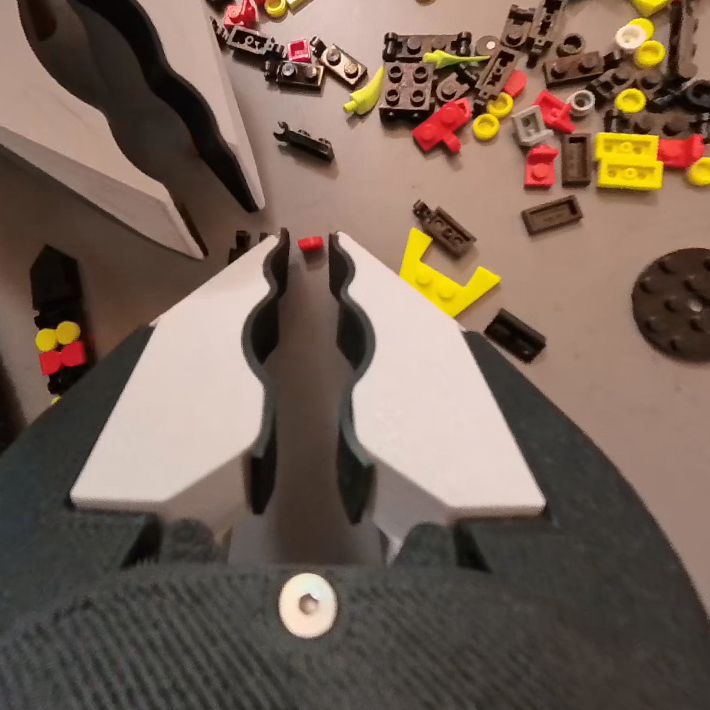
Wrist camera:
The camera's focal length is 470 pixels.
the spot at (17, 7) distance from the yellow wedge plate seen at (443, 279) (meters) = 0.133
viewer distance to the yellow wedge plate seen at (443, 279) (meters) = 0.150
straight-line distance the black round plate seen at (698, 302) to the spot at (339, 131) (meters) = 0.120
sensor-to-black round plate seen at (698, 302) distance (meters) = 0.145
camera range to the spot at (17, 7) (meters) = 0.092
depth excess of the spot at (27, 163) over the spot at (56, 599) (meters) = 0.047
